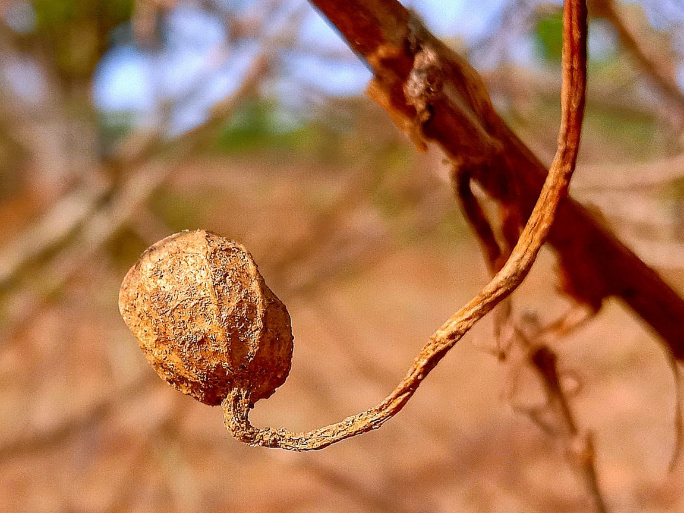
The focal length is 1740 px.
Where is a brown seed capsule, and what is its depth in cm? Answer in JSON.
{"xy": [207, 317], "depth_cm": 12.6}
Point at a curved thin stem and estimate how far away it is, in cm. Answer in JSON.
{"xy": [551, 183], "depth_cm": 13.1}
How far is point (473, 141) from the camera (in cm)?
15.4
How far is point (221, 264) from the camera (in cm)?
12.7
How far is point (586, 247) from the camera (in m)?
0.167
